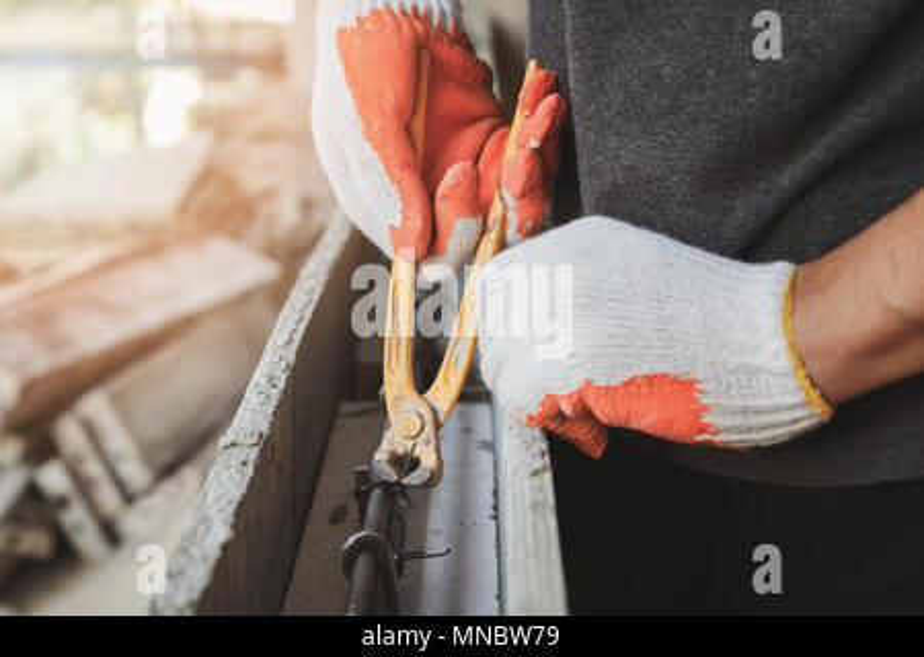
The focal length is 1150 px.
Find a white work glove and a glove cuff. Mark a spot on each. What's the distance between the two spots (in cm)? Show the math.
White work glove: pixel (643, 341), depth ≈ 60.5 cm
Glove cuff: pixel (797, 358), depth ≈ 57.8 cm
Gap in the image plane ≈ 7.4 cm
Depth gap = 60.5 - 57.8 = 2.7 cm
Distance = √(gap in the image plane² + depth gap²) = √(7.4² + 2.7²) = 7.9 cm
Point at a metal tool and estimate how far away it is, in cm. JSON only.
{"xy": [446, 389], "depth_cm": 68.9}
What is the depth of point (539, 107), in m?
0.700
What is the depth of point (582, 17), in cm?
65.2
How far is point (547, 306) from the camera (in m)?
0.621
